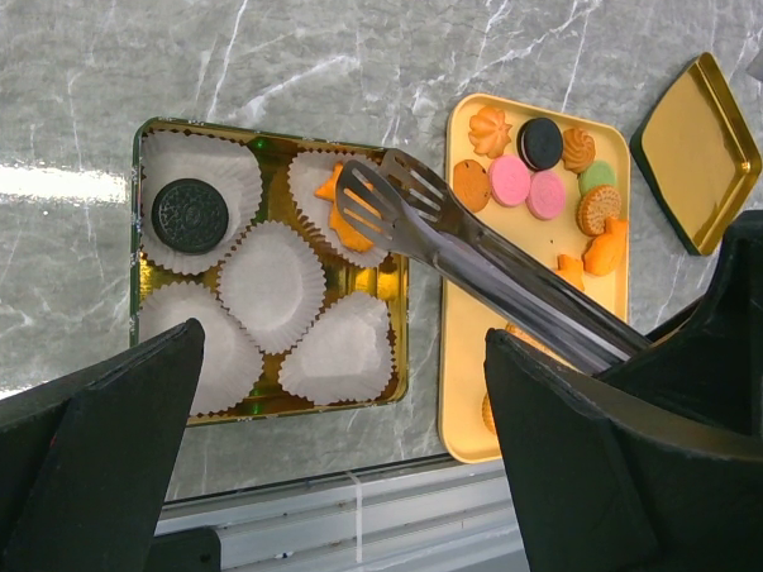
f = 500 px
Q1. Suppose the embossed dark disc located at x=191, y=214 gets nudged to the right in the picture; would it end up more centred?
A1. yes

Q2. If this were one lens of a stereo pair, which would show the larger disparity between left and right images: the white paper cup or the green disc located at x=599, y=174?
A2. the white paper cup

Q3. Slicing the image top to bottom at a point between the white paper cup and the green disc located at x=599, y=174, would the white paper cup be in the right or left half?
A3. left

Q4. If this image were projected onto a thin translucent screen, which side of the embossed dark disc located at x=191, y=214 would the dark chocolate disc located at x=542, y=142 seem to be on, left or right, to someone standing beside the projector?
A4. right

Q5. Would the NumPy slice img[:, img.shape[1] // 2:] include the tan swirl?
A5. yes

Q6. Does nudging the tan swirl on its left side, as the camera sees it, move it closer or farther, relative to the white paper cup?
A6. farther

